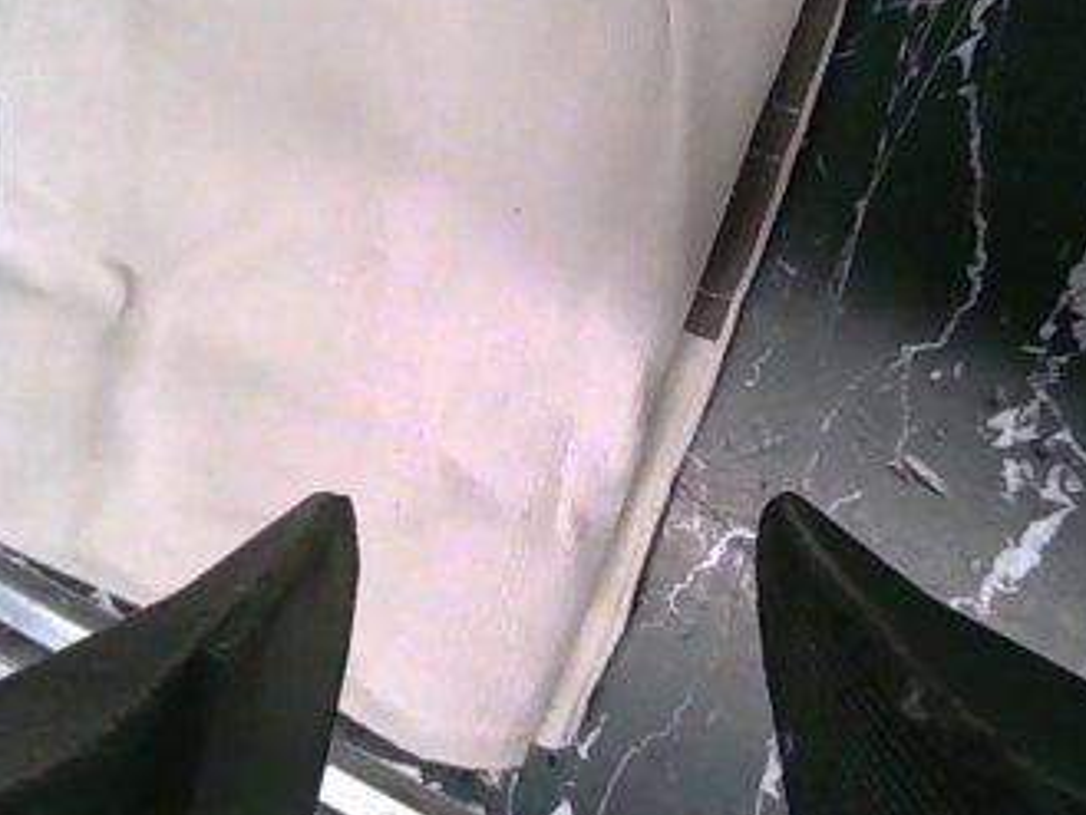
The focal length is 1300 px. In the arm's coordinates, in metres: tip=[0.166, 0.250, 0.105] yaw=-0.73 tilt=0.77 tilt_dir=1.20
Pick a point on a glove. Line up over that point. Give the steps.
Glove: pixel (374, 1)
Where the gripper would land: (730, 389)
Offset right in the picture ≈ -0.061 m
Offset up in the picture ≈ 0.068 m
Picture right, in the arm's axes = (cos(yaw), sin(yaw)) = (cos(-0.73), sin(-0.73)) = (0.745, -0.667)
Picture up, in the arm's axes = (-sin(yaw), cos(yaw)) = (0.667, 0.745)
Move = offset right × picture right + offset up × picture up = -0.061 × (0.745, -0.667) + 0.068 × (0.667, 0.745) = (0.000, 0.091) m
Goal = tip + move = (0.166, 0.250) + (0.000, 0.091) = (0.166, 0.341) m
Distance to move = √(0.000² + 0.091²) = 0.091 m
Already lined up (within 0.02 m)? 0.091 ≥ 0.02, so no
